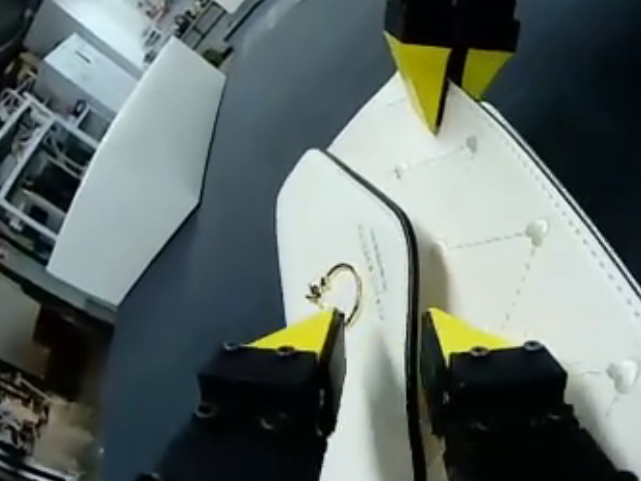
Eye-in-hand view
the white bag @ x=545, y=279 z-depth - 104 mm
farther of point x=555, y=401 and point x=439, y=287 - Point x=439, y=287
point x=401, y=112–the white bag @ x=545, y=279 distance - 109 mm
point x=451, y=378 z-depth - 79 mm
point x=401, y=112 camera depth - 181 mm
